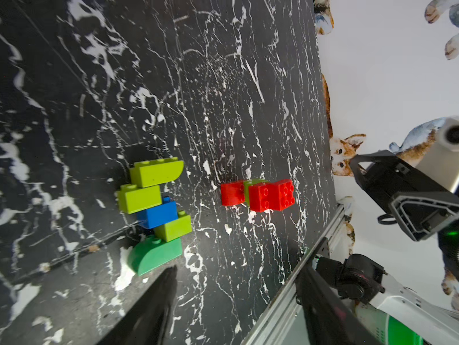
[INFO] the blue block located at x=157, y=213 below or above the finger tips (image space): above
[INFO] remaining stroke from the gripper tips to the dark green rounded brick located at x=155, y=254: 73 millimeters
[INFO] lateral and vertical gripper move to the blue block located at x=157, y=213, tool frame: 83 millimeters left, 36 millimeters down
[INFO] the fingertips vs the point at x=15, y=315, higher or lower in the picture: higher
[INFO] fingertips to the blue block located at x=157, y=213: 128 millimeters
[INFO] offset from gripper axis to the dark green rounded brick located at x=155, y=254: 83 millimeters left, 68 millimeters down
